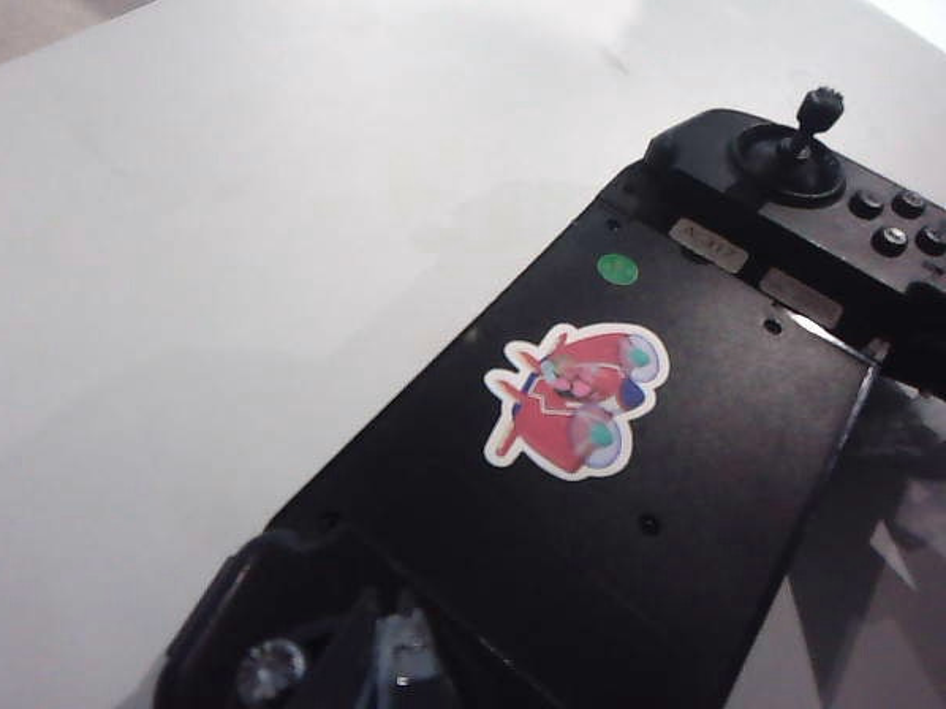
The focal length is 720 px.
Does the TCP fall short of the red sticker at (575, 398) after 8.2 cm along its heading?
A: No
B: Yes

A: No

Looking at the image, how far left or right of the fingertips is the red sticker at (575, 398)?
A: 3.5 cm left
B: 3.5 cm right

B: 3.5 cm right

